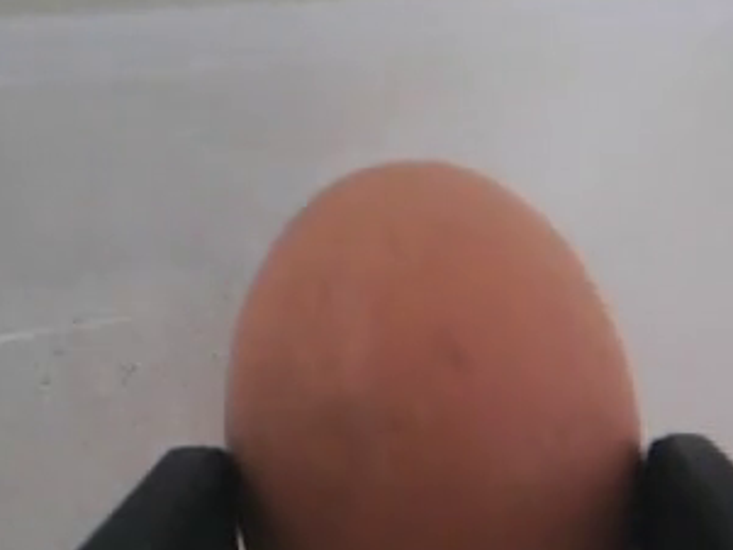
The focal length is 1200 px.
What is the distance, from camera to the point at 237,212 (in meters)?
0.173

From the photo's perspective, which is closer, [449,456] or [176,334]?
[449,456]

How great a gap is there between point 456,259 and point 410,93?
0.280ft

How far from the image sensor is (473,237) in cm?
11.3

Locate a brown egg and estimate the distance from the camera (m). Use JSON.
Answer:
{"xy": [429, 441], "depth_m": 0.103}

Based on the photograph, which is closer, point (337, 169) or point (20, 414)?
point (20, 414)

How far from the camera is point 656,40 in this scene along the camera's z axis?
214 mm

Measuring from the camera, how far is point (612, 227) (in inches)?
7.57

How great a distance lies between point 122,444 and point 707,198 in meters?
0.105

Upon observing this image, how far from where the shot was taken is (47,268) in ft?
0.531

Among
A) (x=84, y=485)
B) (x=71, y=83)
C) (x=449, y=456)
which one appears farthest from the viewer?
(x=71, y=83)

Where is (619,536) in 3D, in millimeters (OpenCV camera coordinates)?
(23, 24, 111)

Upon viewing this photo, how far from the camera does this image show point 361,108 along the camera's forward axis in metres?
0.187

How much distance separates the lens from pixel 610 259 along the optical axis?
0.190 m

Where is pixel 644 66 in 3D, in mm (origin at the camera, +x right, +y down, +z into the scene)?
(49, -37, 210)

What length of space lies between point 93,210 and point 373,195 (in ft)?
0.206

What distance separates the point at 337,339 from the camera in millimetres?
109
